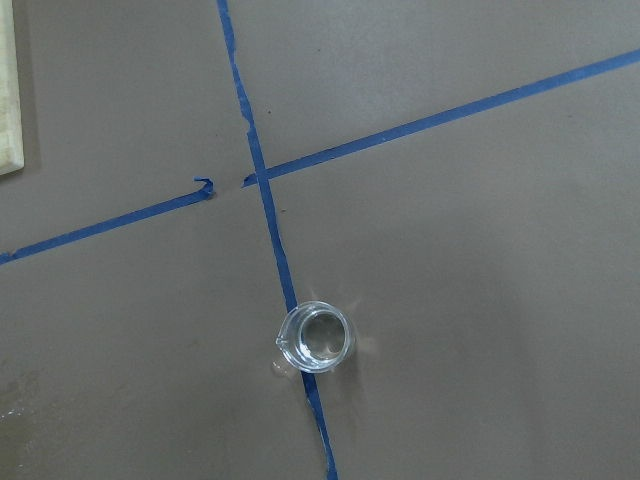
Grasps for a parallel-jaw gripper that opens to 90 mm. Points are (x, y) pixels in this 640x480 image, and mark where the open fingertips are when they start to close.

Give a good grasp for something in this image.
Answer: [[312, 292], [326, 383]]

